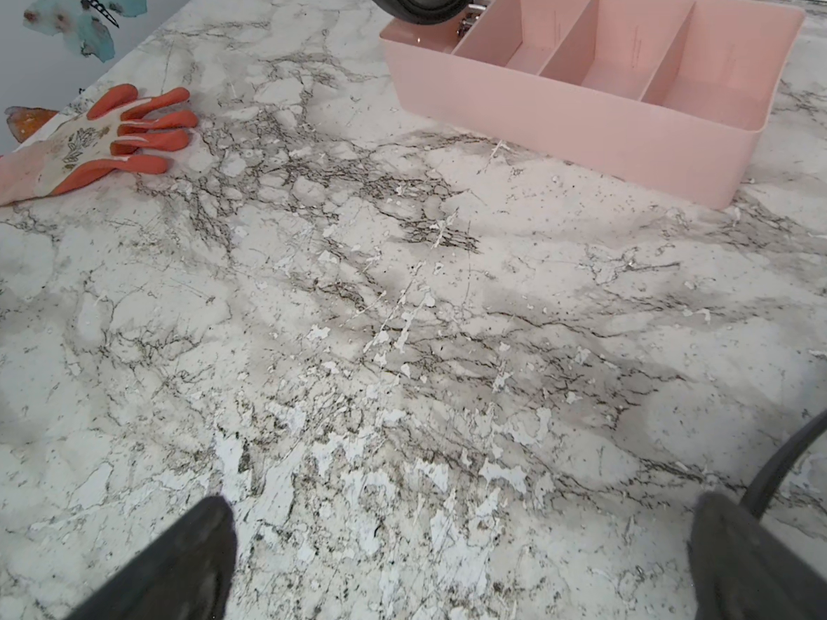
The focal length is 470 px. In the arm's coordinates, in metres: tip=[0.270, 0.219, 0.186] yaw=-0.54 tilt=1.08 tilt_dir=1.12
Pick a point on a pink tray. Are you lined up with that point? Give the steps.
Pink tray: pixel (574, 135)
Spot straight below the gripper: (510, 575)
Error right in the picture ≈ 0.066 m
Error up in the picture ≈ 0.252 m
Picture right, in the arm's axes = (cos(yaw), sin(yaw)) = (cos(-0.54), sin(-0.54)) = (0.858, -0.514)
Picture up, in the arm's axes = (-sin(yaw), cos(yaw)) = (0.514, 0.858)
Move = error right × picture right + error up × picture up = 0.066 × (0.858, -0.514) + 0.252 × (0.514, 0.858) = (0.186, 0.182) m
Goal = tip + move = (0.270, 0.219) + (0.186, 0.182) = (0.456, 0.401) m
Distance to move = √(0.186² + 0.182²) = 0.260 m
Lined up (within 0.02 m)? 0.260 ≥ 0.02, so no
